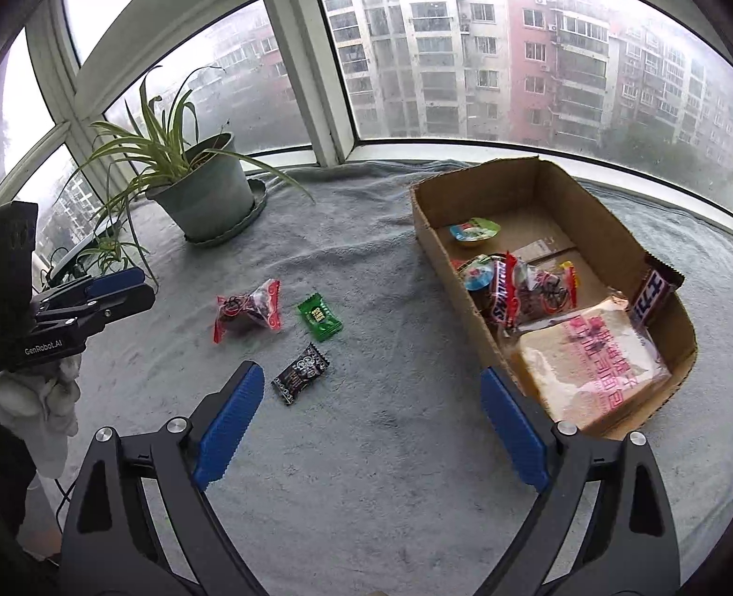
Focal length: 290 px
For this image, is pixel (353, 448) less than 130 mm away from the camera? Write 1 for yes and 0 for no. 0
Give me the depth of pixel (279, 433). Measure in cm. 20.4 cm
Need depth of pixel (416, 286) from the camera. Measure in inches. 10.1 in
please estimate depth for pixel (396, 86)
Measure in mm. 314 mm
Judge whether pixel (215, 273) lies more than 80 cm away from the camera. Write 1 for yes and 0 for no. 0
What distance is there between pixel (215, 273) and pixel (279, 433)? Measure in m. 0.223 m
